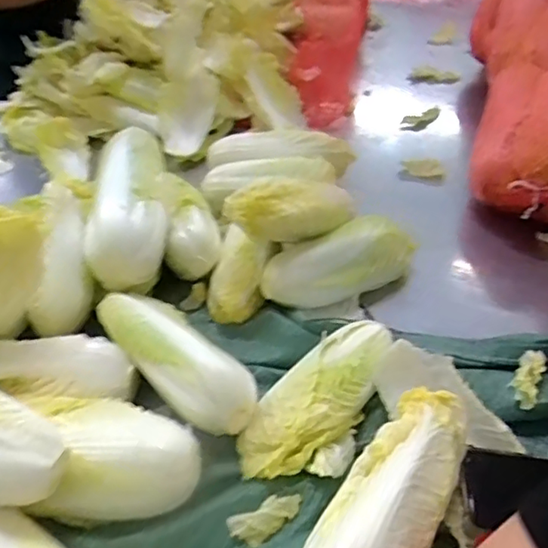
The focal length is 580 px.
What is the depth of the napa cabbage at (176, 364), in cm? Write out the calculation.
Edge pixels: (102, 298), (249, 422)
Real size: about 18.9 cm
Apparent size = sqrt((249 - 102)^2 + (422 - 298)^2) = 192 px
Depth = focal length * real size / apparent size = 580 * 18.9 / 192 = 57.1 cm
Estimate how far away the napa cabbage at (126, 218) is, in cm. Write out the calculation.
Edge pixels: (140, 128), (117, 292)
Real size: about 19.2 cm
Apparent size = sqrt((140 - 117)^2 + (292 - 128)^2) = 166 px
Depth = focal length * real size / apparent size = 580 * 19.2 / 166 = 67.1 cm
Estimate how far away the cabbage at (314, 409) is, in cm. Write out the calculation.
Edge pixels: (383, 325), (245, 479)
Real size: about 19.5 cm
Apparent size = sqrt((383 - 245)^2 + (479 - 325)^2) = 207 px
Depth = focal length * real size / apparent size = 580 * 19.5 / 207 = 54.6 cm
